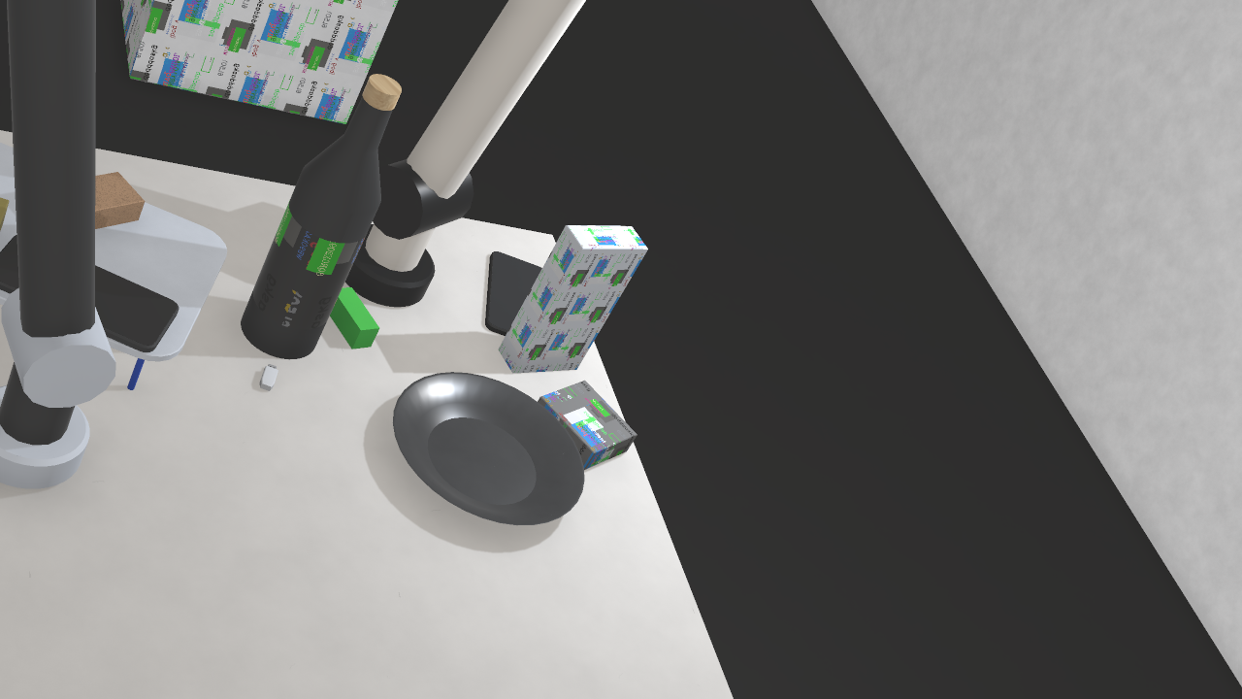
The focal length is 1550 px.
Depth check: is the surface at x=50, y=464 in front of the plug at x=269, y=377 from the camera's point of view? Return a boolean. True
I want to know how far the bottle at x=321, y=233 is from the camera. It's roughly 1.40 metres from the lens.
Is the box at x=589, y=422 more in the foreground than the surface at x=135, y=284? Return a boolean. False
